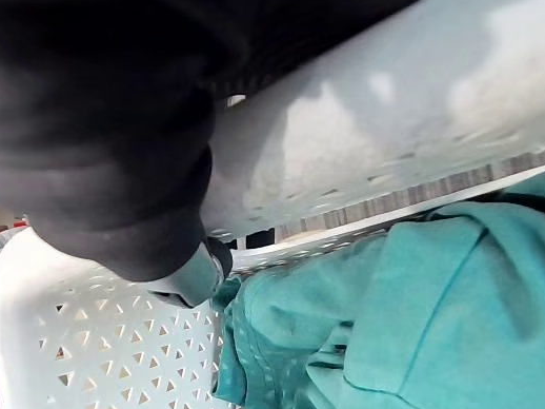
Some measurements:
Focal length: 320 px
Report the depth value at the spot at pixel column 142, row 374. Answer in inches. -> The camera is 5.9 inches from the spot at pixel column 142, row 374.
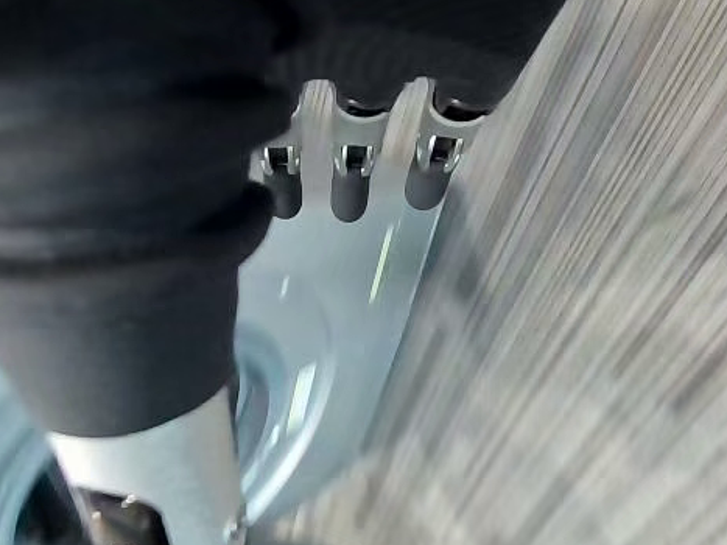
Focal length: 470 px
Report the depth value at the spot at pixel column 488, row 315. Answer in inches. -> The camera is 27.2 inches from the spot at pixel column 488, row 315.
